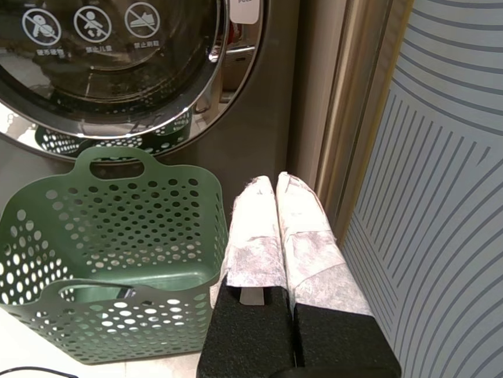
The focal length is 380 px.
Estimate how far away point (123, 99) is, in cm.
65.7
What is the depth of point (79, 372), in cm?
74.2
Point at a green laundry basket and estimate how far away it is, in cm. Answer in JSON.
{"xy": [103, 235], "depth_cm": 80.5}
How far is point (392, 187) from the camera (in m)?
0.37
